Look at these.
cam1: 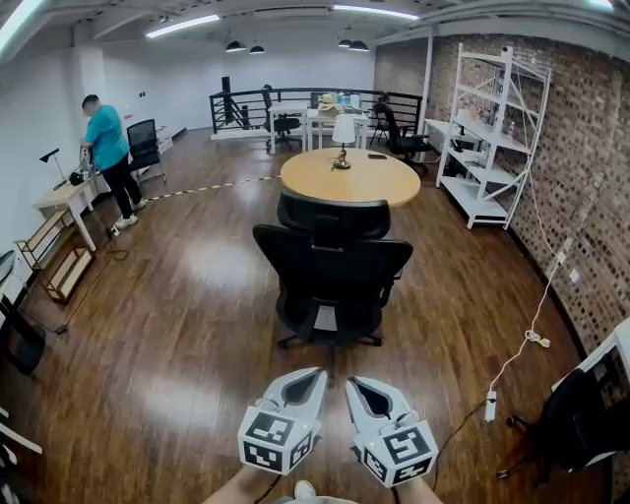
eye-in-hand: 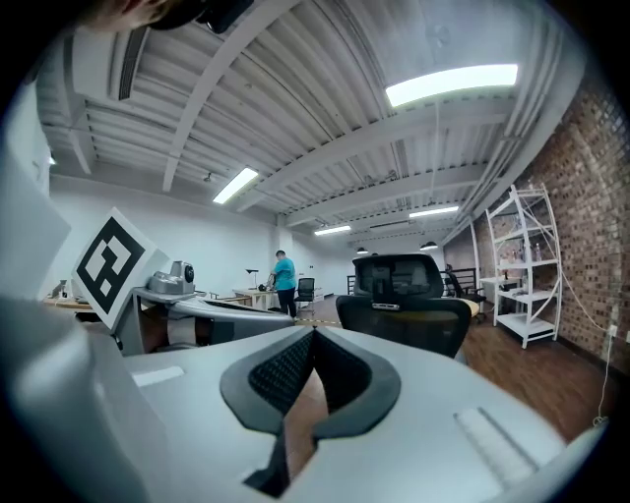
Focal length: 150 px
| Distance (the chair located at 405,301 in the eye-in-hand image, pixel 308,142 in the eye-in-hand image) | 241 cm. |
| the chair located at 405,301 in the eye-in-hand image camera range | 41 cm. |
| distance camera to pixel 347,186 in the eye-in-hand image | 314 cm. |
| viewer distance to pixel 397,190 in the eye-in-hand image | 280 cm. |
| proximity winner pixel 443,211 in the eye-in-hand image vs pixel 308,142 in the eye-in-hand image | Pixel 308,142 in the eye-in-hand image. |
